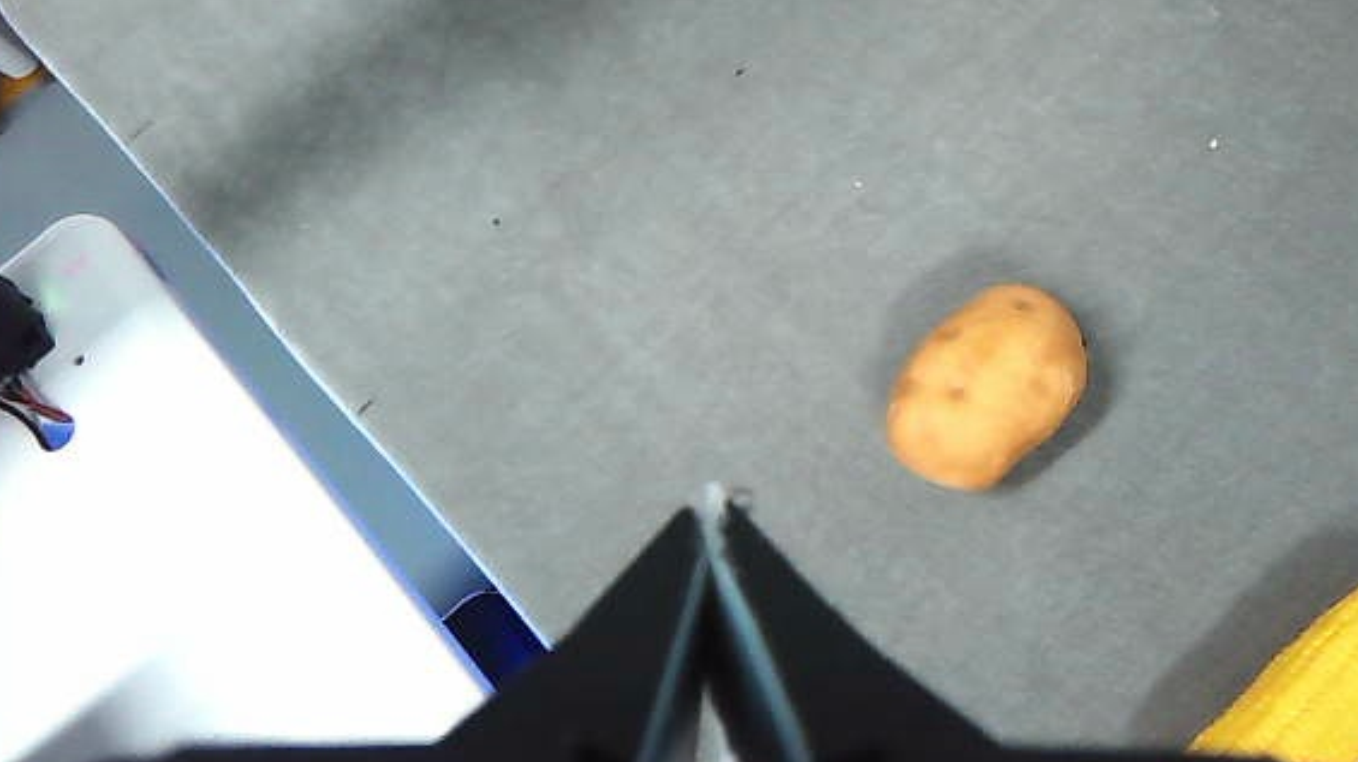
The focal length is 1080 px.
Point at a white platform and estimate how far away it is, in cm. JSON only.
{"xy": [143, 542], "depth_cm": 50.5}
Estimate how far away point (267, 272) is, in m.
0.550
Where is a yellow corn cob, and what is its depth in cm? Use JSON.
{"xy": [1327, 676], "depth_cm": 37.8}
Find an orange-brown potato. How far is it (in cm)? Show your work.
Pixel: (989, 383)
Endpoints: (900, 462), (1071, 315)
Size in the image = √((1071 - 900)² + (462 - 315)²) = 225 px
Real size ≈ 9.1 cm
Distance = focal length · real size / size in the image = 1080 · 9.1 / 225 = 43.7 cm
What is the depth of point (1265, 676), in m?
0.396
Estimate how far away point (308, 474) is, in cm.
50.8
